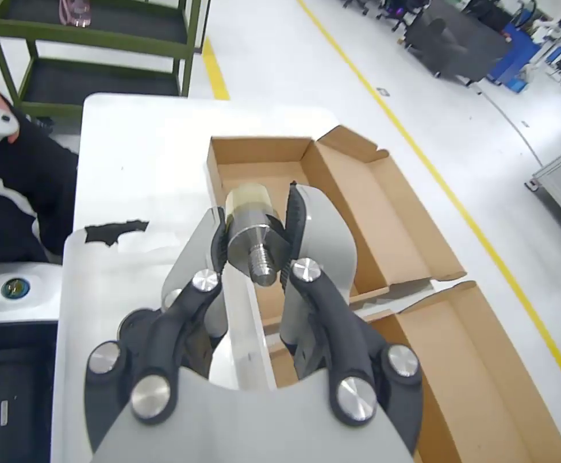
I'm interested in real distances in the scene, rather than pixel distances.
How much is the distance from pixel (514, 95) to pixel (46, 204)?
522.1 cm
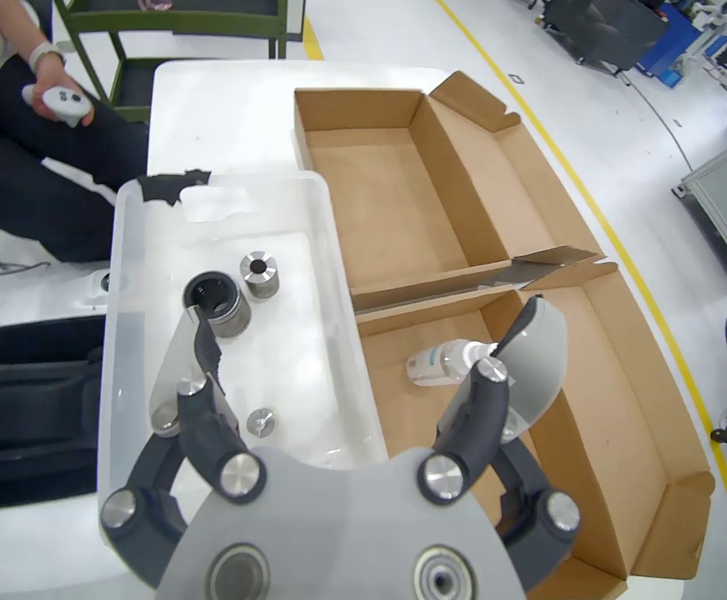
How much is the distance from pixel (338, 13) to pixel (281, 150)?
214.6 cm
